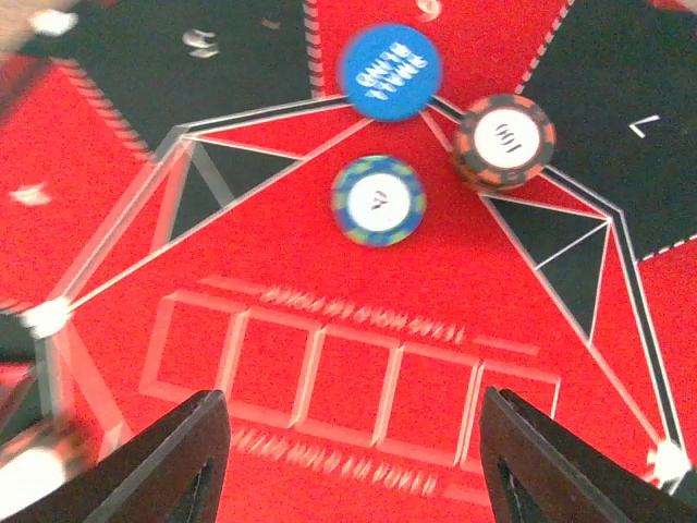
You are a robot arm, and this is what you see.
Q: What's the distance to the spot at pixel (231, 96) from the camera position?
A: I'd say 214 mm.
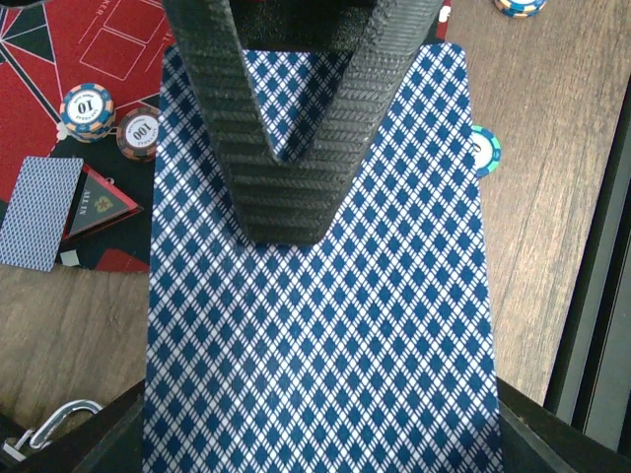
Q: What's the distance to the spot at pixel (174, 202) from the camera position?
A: I'd say 71 mm.
